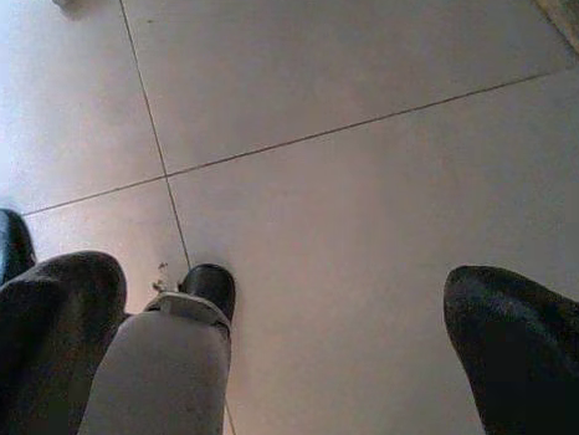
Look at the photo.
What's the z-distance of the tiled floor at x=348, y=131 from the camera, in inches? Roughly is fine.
24
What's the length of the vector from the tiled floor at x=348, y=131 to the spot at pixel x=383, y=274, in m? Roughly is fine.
0.18
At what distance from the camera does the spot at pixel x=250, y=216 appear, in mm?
615
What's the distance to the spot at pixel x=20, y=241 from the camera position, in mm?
588
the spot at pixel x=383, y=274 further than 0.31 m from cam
Yes
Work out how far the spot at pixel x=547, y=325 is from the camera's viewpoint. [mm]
74
